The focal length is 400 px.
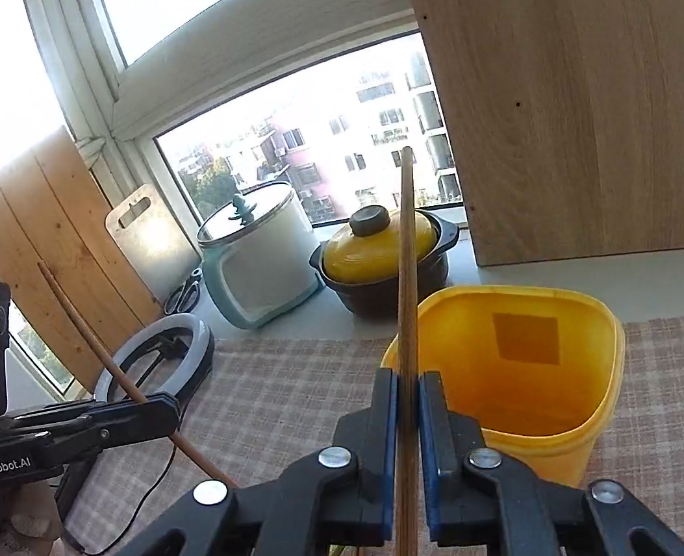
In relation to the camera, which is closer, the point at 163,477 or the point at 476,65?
the point at 476,65

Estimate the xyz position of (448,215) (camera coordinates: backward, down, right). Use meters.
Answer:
(-0.614, -0.100, 0.168)

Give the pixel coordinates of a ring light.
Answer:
[157,356]

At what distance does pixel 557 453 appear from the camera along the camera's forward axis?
0.529ft

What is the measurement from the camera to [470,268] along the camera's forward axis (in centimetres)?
52.3

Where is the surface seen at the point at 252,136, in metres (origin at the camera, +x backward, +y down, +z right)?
(-0.688, -0.255, -0.170)

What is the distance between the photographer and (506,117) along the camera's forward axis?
1.310 feet

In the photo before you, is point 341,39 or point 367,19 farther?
point 341,39

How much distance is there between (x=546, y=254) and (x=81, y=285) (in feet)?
2.516

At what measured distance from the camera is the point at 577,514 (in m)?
0.060

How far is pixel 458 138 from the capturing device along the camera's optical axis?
0.437 metres

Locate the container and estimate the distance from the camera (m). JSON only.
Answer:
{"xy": [527, 408], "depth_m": 0.310}

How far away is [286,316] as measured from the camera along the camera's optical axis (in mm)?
598

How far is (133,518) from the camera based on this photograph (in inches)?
15.06

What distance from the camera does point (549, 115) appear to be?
376 millimetres

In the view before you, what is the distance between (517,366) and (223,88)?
58.1 centimetres

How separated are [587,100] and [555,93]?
0.038 metres

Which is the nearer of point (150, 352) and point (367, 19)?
point (367, 19)

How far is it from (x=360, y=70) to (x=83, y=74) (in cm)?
58.2
